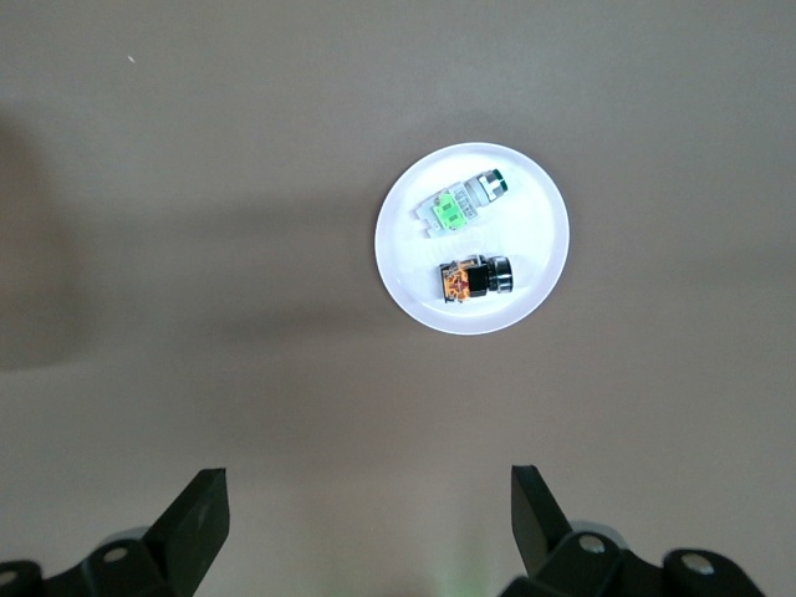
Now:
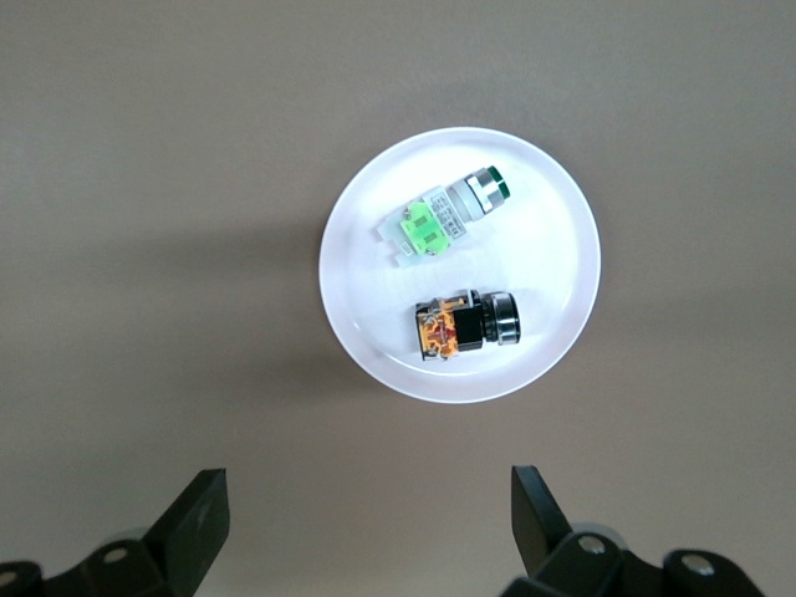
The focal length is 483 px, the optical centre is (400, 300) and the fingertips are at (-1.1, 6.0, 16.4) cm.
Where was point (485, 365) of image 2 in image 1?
[488, 307]
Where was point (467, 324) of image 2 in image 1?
[476, 278]
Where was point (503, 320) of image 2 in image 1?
[501, 275]
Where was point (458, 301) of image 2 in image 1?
[470, 262]
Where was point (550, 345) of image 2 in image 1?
[533, 294]
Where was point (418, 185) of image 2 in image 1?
[444, 181]
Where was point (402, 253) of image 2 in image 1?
[433, 228]
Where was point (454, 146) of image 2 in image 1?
[470, 154]
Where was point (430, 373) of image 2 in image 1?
[449, 314]
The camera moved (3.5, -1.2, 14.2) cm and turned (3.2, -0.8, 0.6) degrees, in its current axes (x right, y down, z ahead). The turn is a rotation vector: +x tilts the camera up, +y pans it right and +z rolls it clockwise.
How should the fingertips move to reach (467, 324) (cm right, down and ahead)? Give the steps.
Match in image 1: (476, 278)
Lens distortion: small
Without the rotation = (476, 278) rotated by (-3.2, 0.8, -0.6) degrees = (483, 304)
Disparity in y = 304 − 324 = -20 px
Pixels from centre = 304 − 300 = 4 px
Depth = (focal length × move down − pixels from centre × move ahead) ÷ disparity = (483 × (-1.2) − 4 × 14.2) ÷ (-20) = (-579.6 − 56.8) ÷ (-20) = -636.4 ÷ (-20) = 31.8 cm
Right of the camera = (x − centre x) × depth ÷ focal length = (467 − 400) × 31.8 ÷ 483 = 4.4 cm
Down from the camera = (y − centre y) × depth ÷ focal length = (324 − 300) × 31.8 ÷ 483 = 1.6 cm
Offset = (right, down, depth) − fingertips = (4.4, 1.6, 31.8) − (-1.1, 6.0, 16.4) = (5.5, -4.4, 15.4) cm
Between the fingers? no
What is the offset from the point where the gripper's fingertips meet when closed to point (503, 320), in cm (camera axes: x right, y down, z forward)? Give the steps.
Match in image 1: (501, 275)
Lens distortion: small
Without the rotation = (501, 275) rotated by (-3.2, 0.8, -0.6) degrees = (508, 301)
Disparity in y = 301 − 320 = -19 px
Pixels from centre = 301 − 300 = 1 px
Depth = (focal length × move down − pixels from centre × move ahead) ÷ disparity = (483 × (-1.2) − 1 × 14.2) ÷ (-19) = (-579.6 − 14.2) ÷ (-19) = -593.8 ÷ (-19) = 31.3 cm
Right of the camera = (x − centre x) × depth ÷ focal length = (503 − 400) × 31.3 ÷ 483 = 6.7 cm
Down from the camera = (y − centre y) × depth ÷ focal length = (320 − 300) × 31.3 ÷ 483 = 1.3 cm
Offset = (right, down, depth) − fingertips = (6.7, 1.3, 31.3) − (-1.1, 6.0, 16.4) = (7.8, -4.7, 14.9) cm
Between the fingers? no
